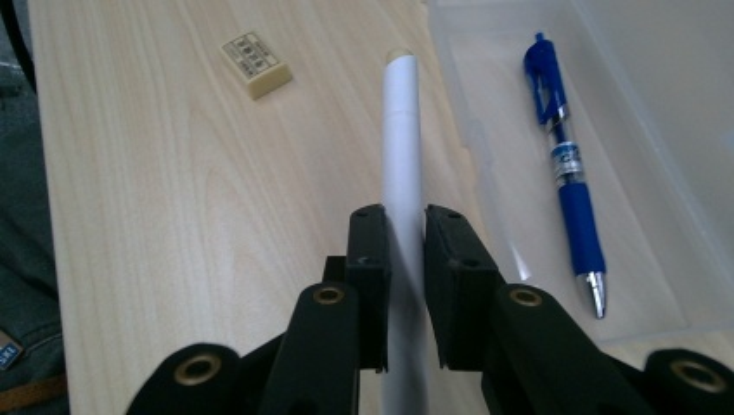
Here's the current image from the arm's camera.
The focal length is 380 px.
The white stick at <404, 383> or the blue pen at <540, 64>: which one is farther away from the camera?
blue pen
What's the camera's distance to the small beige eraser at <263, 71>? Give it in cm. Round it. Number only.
18
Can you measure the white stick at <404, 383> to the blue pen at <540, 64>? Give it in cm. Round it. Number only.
17
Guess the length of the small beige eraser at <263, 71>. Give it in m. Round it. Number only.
0.03
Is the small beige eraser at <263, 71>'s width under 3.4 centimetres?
Yes
